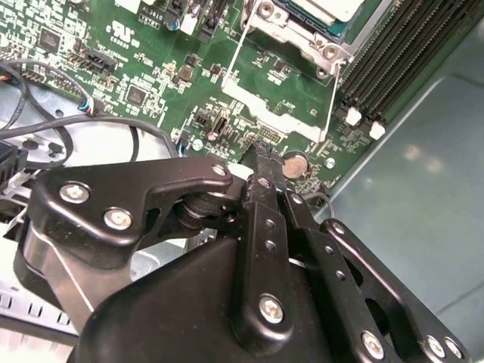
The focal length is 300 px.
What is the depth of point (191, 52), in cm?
18.7
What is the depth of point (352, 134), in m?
0.217
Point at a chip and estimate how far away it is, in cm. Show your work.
Location: (49, 41)
Edges: (45, 50), (53, 32)
Apparent span = sqrt((53 - 45)^2 + (50 - 32)^2) = 20 px
Real span ≈ 1.2 cm
Depth = focal length * real span / apparent span = 300 * 1.2 / 20 = 18.0 cm
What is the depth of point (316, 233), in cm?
10.1
